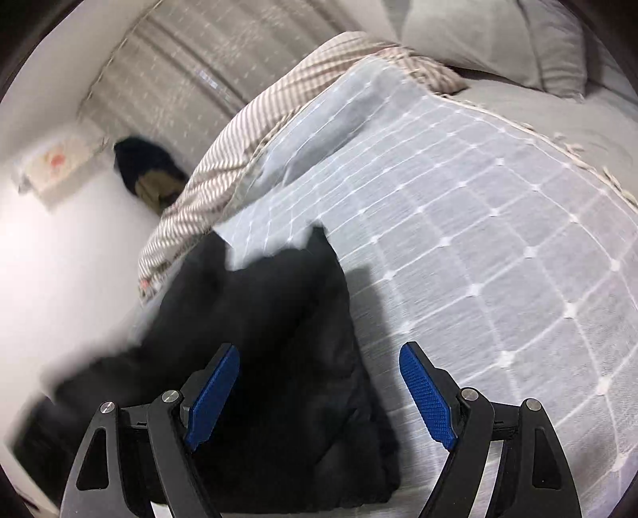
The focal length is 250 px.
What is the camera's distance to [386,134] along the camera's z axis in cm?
46.5

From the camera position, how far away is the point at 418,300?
218 mm

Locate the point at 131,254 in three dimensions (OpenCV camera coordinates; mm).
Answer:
(-1680, -216, 1708)

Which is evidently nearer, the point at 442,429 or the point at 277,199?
the point at 442,429

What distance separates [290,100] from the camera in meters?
0.584

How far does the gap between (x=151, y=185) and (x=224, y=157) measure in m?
1.763

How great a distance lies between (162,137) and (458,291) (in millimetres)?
2662

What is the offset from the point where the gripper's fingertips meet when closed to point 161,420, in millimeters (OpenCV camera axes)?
(-50, 8, -75)

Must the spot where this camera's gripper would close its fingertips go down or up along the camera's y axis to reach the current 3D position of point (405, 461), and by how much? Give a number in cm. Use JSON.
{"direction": "down", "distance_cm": 9.9}

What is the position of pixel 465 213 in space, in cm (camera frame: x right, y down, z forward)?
(16.2, -7.2, 23.4)

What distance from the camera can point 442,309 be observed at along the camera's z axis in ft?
0.644

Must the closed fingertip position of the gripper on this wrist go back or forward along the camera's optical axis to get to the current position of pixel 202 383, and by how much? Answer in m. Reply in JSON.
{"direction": "back", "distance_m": 0.049}

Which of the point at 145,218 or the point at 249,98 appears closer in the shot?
the point at 249,98

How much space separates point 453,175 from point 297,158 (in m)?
0.442

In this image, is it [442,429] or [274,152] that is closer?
[442,429]

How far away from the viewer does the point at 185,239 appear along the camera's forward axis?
3.098 feet

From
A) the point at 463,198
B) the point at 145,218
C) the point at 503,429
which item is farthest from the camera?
the point at 145,218

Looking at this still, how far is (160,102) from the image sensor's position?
147.4cm

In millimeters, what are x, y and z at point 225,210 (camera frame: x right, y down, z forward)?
(-336, -238, 797)

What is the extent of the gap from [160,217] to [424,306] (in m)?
2.683

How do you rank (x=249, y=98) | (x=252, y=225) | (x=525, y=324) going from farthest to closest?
(x=249, y=98) > (x=252, y=225) > (x=525, y=324)

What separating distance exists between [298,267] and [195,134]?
7.801 ft

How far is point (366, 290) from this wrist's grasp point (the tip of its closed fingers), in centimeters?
14.7

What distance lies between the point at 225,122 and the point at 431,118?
205.9 cm

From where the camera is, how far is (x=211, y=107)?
1.636 meters

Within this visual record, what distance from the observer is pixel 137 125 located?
5.164ft

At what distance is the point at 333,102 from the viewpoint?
0.517 meters
